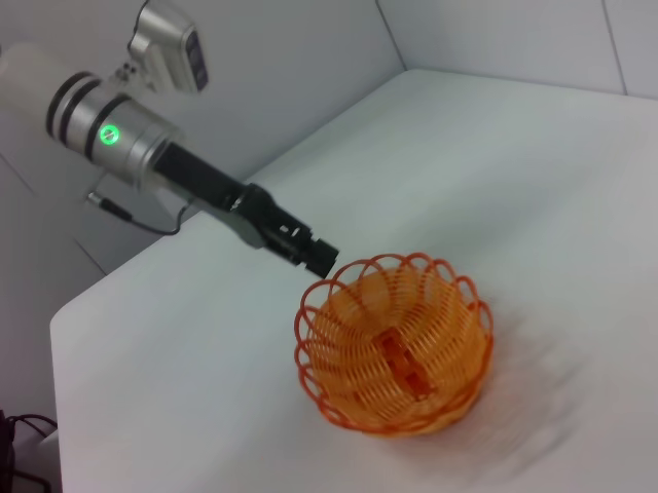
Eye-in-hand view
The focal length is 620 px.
(1) Does the photo show a pale grey wall? (Y/N)
Solution: Y
(2) Looking at this photo, what's the depth of the surface at <638, 68>?
Solution: 60.6 centimeters
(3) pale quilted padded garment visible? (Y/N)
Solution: N
